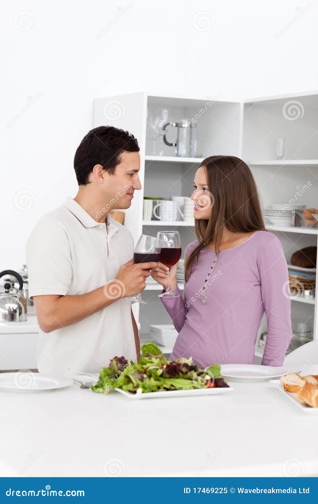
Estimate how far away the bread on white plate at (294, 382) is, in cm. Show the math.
Edges: (280, 382), (305, 382)
Physical size ≈ 6.8 cm
Size in pixels = 305 - 280 = 25 px
Focal length ≈ 1290 px
Depth = focal length × physical size / size in pixels = 1290 × 6.8 / 25 = 350.9 cm
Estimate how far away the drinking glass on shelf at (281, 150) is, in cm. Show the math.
Edges: (280, 138), (280, 159)
Physical size ≈ 9.3 cm
Size in pixels = 159 - 138 = 21 px
Depth = focal length × physical size / size in pixels = 1290 × 9.3 / 21 = 571.3 cm
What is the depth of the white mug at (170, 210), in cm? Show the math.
Edges: (153, 212), (182, 212)
Physical size ≈ 12.7 cm
Size in pixels = 182 - 153 = 29 px
Depth = focal length × physical size / size in pixels = 1290 × 12.7 / 29 = 564.9 cm
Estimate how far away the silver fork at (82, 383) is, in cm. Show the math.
Edges: (73, 381), (92, 384)
Physical size ≈ 5.2 cm
Size in pixels = √((92 - 73)² + (384 - 381)²) = 19 px
Depth = focal length × physical size / size in pixels = 1290 × 5.2 / 19 = 353.1 cm
